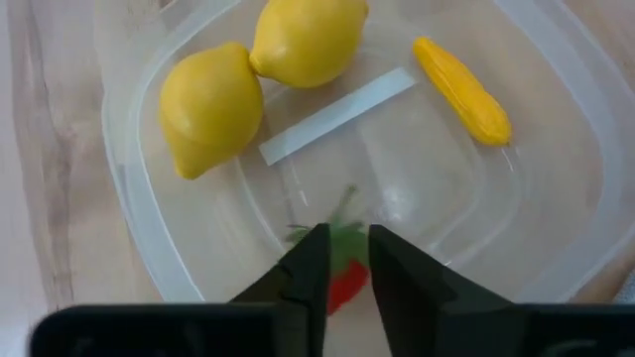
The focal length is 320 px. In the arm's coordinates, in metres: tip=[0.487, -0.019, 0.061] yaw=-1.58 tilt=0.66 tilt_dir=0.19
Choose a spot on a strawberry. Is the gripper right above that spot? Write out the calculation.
Strawberry: pixel (342, 283)
Going straight down, the gripper lands at: (356, 249)
Error right in the picture ≈ -0.007 m
Error up in the picture ≈ -0.015 m
Picture right, in the arm's axes = (cos(yaw), sin(yaw)) = (cos(-1.58), sin(-1.58)) = (-0.009, -1.000)
Picture up, in the arm's axes = (-sin(yaw), cos(yaw)) = (1.000, -0.009)
Move = error right * picture right + error up * picture up = -0.007 * (-0.009, -1.000) + (-0.015) * (1.000, -0.009) = (-0.015, 0.007) m
Goal = tip + move = (0.487, -0.019) + (-0.015, 0.007) = (0.472, -0.012) m
Length of the move = sqrt((-0.015)^2 + 0.007^2) = 0.017 m
Lined up (within 0.02 m)? 0.017 < 0.02, so yes
